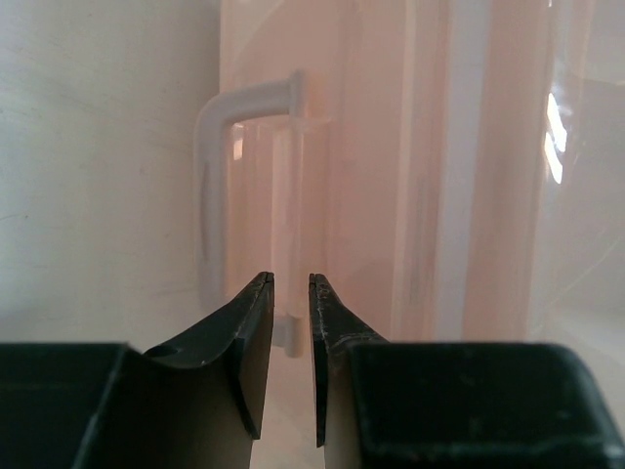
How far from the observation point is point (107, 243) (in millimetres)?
250

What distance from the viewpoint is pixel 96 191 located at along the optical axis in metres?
0.238

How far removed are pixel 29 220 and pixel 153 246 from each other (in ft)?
0.298

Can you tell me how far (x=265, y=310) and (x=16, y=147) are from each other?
17.3 centimetres

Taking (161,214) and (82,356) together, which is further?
(161,214)

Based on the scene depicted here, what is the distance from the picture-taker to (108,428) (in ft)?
0.111

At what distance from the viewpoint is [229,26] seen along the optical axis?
12.82 inches

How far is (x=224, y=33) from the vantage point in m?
0.327

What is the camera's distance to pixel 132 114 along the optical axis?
259 mm

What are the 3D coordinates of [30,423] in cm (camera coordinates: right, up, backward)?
(-2.2, -1.5, -3.0)

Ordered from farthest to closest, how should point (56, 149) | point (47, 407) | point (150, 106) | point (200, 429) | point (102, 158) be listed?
point (150, 106) → point (102, 158) → point (56, 149) → point (200, 429) → point (47, 407)

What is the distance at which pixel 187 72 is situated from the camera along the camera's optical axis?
301mm

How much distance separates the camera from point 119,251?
0.849 ft

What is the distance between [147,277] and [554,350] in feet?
0.940

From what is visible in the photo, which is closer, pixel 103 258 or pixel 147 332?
pixel 103 258

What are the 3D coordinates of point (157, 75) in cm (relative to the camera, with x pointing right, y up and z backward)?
(-10.7, 11.7, -27.5)

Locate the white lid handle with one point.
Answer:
(210, 186)

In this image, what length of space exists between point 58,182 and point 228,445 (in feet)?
0.673
